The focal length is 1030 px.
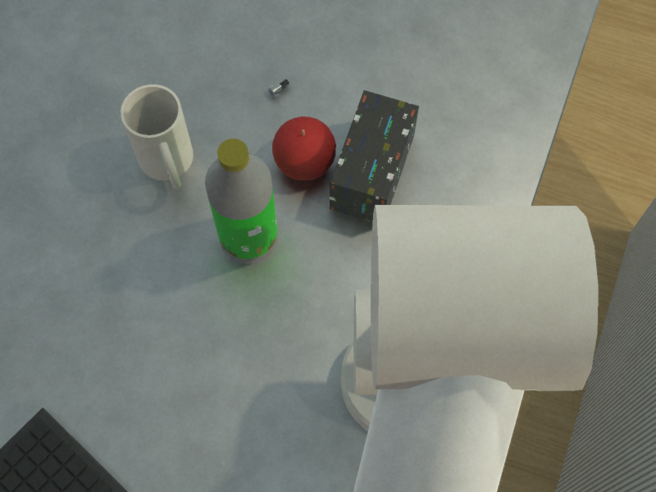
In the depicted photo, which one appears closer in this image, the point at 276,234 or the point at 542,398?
the point at 276,234

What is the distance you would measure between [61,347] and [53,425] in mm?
92

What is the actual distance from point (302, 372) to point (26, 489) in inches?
12.43

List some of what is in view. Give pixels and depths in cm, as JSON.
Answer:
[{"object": "box", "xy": [372, 155], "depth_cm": 116.1}, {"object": "mug", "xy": [156, 118], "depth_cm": 121.8}]

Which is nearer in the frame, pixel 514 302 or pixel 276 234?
pixel 514 302

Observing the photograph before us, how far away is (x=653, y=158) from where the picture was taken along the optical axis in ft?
6.667

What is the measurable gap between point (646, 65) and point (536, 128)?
0.967 metres

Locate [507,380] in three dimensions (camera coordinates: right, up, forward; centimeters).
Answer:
(9.3, -7.0, 53.9)

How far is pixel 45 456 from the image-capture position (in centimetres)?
109.4

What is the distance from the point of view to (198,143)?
124.9cm

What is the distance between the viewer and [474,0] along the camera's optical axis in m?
1.324

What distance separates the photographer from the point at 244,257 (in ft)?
3.847

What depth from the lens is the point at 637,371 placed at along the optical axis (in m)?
1.455

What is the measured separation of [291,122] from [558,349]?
0.711 meters

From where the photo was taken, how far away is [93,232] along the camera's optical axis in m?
1.206

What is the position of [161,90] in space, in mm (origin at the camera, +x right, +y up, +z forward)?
(-185, 174, 1156)

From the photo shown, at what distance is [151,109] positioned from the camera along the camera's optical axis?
3.924 feet

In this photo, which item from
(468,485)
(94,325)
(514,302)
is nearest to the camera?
(514,302)
